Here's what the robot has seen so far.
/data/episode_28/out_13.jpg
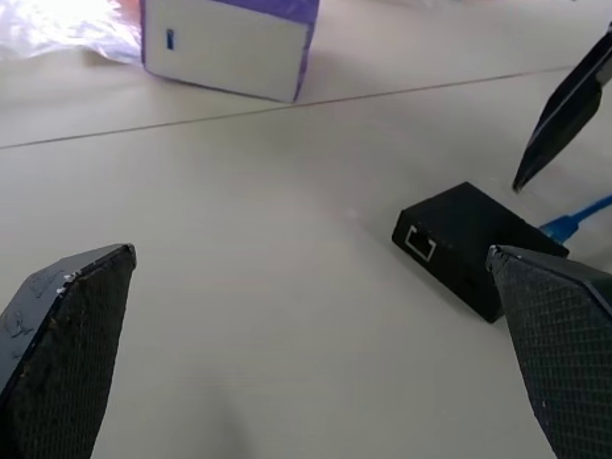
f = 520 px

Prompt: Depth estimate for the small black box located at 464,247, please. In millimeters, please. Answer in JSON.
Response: {"estimate_mm": 216}

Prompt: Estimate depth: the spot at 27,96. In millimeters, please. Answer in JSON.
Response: {"estimate_mm": 278}

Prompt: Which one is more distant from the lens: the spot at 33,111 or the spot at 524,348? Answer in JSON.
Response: {"estimate": "spot at 33,111"}

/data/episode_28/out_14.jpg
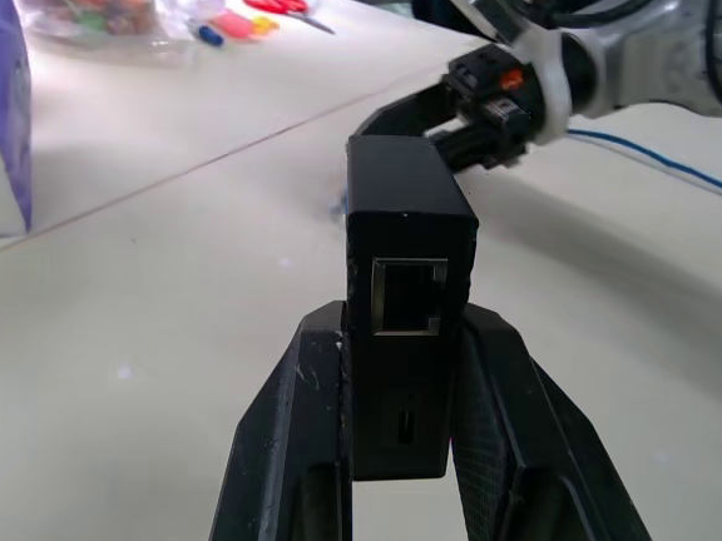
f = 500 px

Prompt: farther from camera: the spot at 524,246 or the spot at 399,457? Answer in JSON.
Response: {"estimate": "spot at 524,246"}

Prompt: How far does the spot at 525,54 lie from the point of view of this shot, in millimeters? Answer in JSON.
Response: {"estimate_mm": 262}

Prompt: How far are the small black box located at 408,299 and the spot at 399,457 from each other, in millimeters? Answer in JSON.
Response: {"estimate_mm": 33}

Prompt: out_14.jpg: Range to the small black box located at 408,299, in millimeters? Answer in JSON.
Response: {"estimate_mm": 80}

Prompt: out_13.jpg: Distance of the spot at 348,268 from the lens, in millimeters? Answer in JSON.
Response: {"estimate_mm": 223}

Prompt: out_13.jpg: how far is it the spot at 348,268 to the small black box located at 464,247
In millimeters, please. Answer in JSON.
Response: {"estimate_mm": 47}

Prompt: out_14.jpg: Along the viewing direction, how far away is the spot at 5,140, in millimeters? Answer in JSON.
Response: {"estimate_mm": 204}

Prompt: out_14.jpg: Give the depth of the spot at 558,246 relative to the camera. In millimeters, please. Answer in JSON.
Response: {"estimate_mm": 295}

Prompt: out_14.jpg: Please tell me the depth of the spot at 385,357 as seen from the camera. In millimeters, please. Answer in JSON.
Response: {"estimate_mm": 83}

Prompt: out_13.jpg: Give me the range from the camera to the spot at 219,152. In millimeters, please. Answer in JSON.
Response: {"estimate_mm": 272}

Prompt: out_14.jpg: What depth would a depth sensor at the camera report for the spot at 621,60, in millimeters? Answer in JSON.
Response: {"estimate_mm": 262}

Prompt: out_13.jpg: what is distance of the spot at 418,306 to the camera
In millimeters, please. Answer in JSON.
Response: {"estimate_mm": 214}

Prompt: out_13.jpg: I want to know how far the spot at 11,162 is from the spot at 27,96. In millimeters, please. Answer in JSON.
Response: {"estimate_mm": 63}

